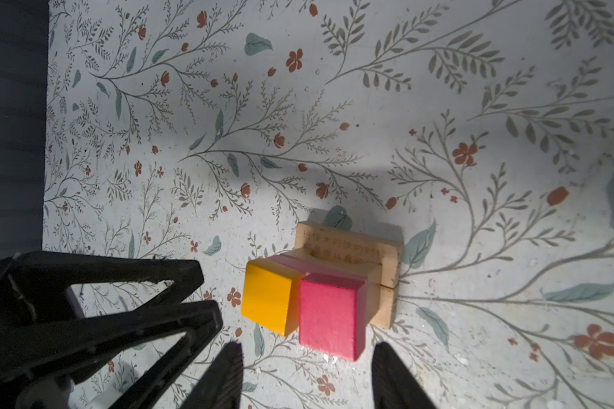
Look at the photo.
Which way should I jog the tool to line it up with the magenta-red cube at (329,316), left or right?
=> For the magenta-red cube at (329,316), it's right.
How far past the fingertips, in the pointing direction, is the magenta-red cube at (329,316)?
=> Approximately 3.0cm.
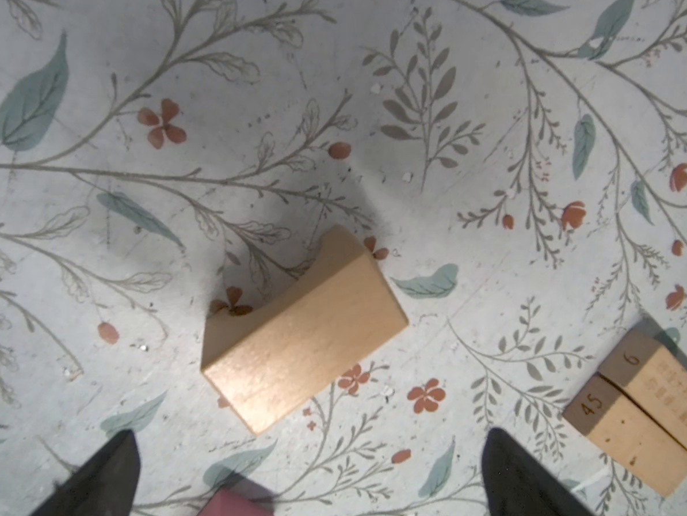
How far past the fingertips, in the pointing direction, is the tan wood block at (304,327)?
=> Approximately 3.0cm.
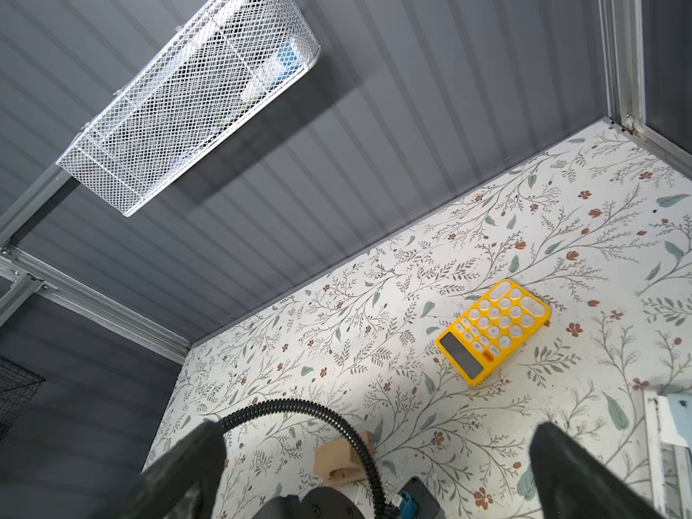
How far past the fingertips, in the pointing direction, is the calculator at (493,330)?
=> Approximately 27.1cm.
